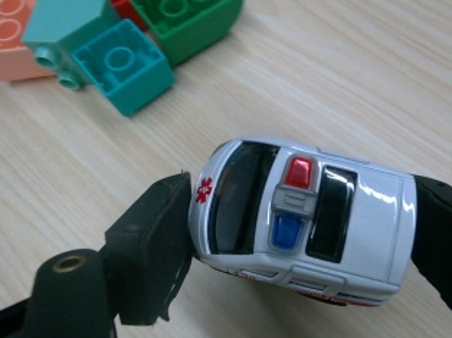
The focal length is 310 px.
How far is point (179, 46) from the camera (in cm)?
15.2
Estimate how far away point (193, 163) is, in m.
0.149
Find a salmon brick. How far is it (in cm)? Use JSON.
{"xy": [2, 39], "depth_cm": 14.8}
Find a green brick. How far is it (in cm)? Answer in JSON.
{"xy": [187, 22], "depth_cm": 14.6}
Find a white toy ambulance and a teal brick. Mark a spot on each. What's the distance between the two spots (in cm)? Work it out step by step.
White toy ambulance: at (304, 219), depth ≈ 6.5 cm
Teal brick: at (120, 65), depth ≈ 14.9 cm
Offset in the image plane ≈ 10.0 cm
Depth offset = 14.9 - 6.5 = 8.4 cm
Straight-line distance = √(offset in the image plane² + depth offset²) = √(10.0² + 8.4²) = 13.1 cm
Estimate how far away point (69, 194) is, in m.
0.145
